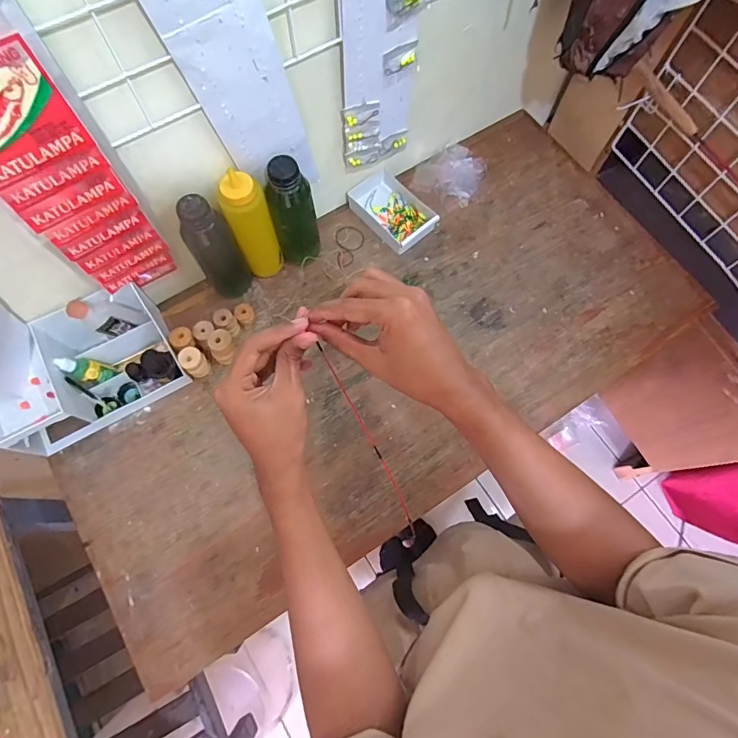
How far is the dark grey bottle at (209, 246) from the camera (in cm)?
64.8
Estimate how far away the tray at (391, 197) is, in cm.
77.2
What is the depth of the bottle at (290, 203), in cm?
66.4
